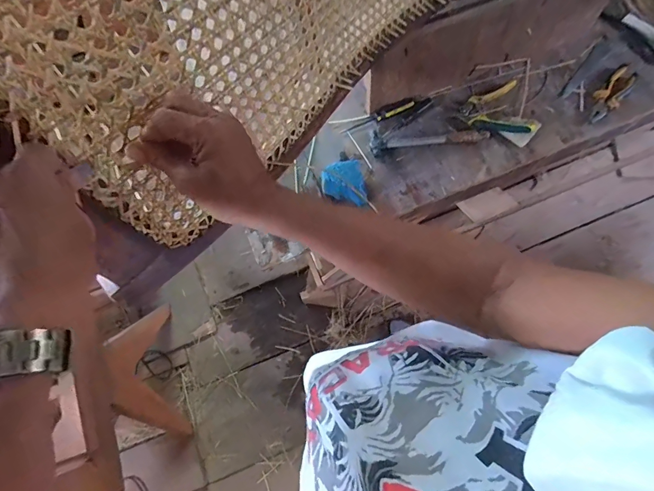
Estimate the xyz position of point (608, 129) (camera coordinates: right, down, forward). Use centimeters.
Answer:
(56.7, -23.3, 74.6)

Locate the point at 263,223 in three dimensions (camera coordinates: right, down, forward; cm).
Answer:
(-5.8, -2.0, 33.7)

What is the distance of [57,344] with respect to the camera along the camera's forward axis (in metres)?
0.20

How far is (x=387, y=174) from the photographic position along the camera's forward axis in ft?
2.43

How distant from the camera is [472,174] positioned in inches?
28.46

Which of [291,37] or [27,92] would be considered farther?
[291,37]

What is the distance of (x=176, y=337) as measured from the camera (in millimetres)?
1335

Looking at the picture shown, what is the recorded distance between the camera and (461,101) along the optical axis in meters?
0.77

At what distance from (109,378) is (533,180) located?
151.2cm

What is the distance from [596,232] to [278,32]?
1.33 metres

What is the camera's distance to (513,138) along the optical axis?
0.72 meters

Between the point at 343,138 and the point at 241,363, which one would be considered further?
the point at 241,363

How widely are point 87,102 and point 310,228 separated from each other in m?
0.20

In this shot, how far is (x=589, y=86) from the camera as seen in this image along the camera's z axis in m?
0.75

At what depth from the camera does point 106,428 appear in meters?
0.89

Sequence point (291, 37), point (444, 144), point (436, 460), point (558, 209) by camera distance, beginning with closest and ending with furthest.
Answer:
point (436, 460), point (291, 37), point (444, 144), point (558, 209)

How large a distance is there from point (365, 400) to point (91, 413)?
820mm

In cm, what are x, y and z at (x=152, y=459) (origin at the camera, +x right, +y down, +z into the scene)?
(-57.6, 70.7, 122.3)

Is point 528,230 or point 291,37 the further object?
point 528,230

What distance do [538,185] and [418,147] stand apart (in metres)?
0.93

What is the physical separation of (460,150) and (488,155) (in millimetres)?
54

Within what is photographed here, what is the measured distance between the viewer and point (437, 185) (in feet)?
2.39

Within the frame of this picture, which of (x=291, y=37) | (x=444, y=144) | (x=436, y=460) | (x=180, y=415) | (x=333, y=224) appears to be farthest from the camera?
(x=180, y=415)
